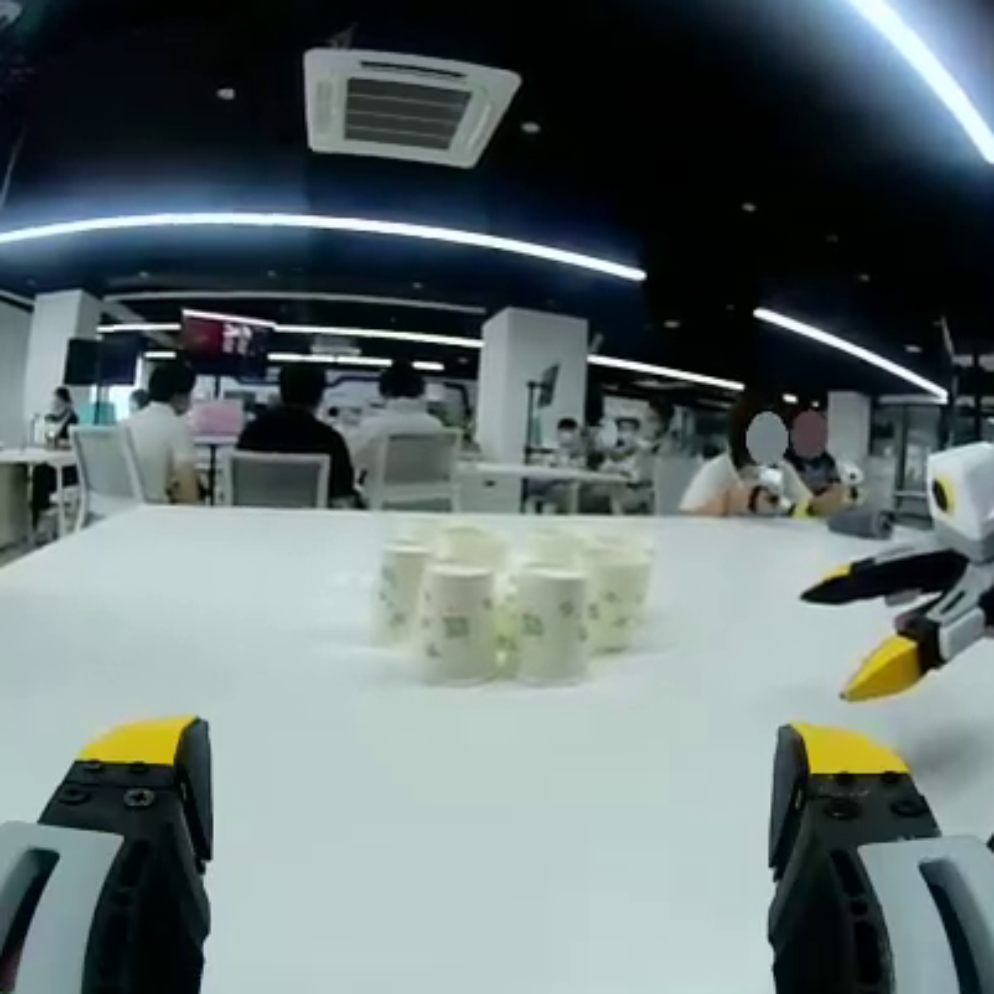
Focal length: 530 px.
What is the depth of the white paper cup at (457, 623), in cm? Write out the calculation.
True size ~ 5.4 cm
Endpoints: (420, 623), (494, 623)
Size in the image = 494 - 420 = 74 px
Depth = focal length * true size / size in the image = 530 * 5.4 / 74 = 38.7 cm
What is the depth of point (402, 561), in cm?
42.9
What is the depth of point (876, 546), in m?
1.05
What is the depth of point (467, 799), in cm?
23.5
